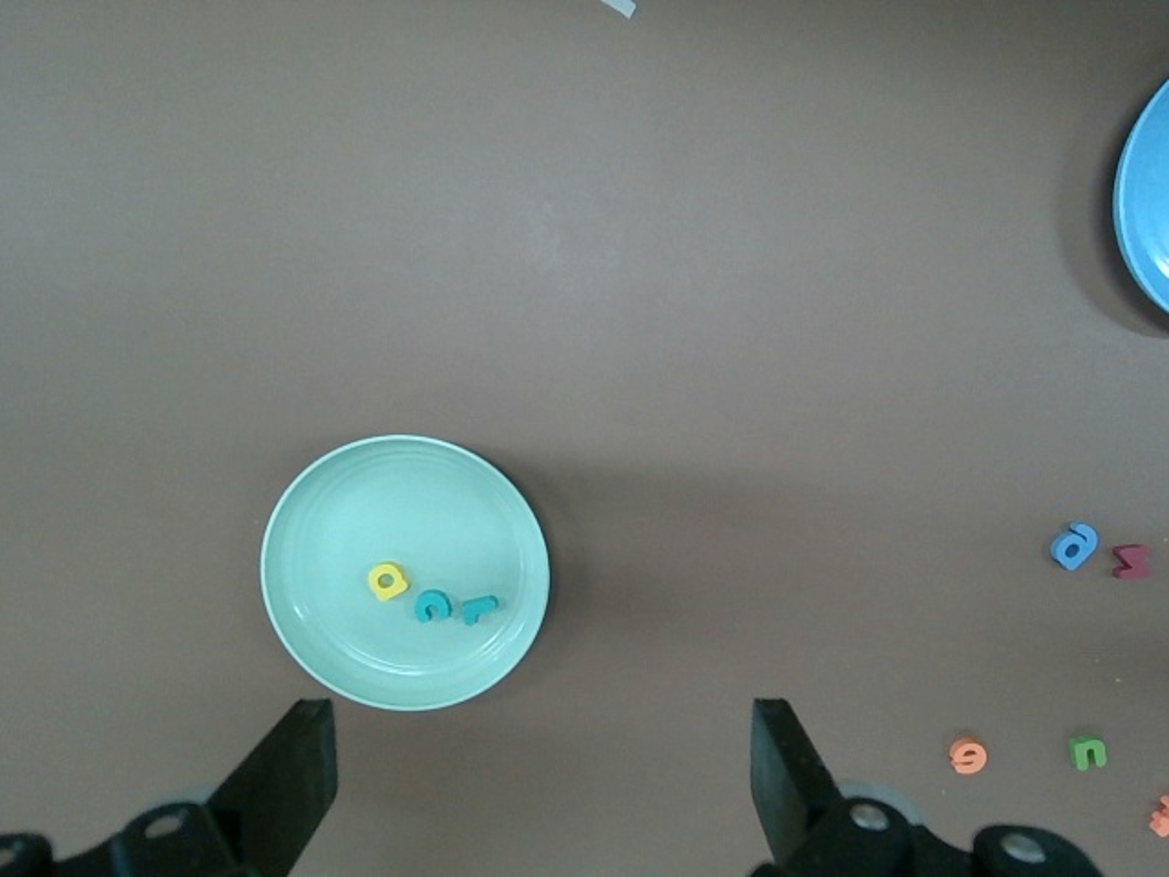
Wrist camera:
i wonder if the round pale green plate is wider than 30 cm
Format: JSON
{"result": false}
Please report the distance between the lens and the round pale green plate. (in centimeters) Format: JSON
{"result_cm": 50.1}
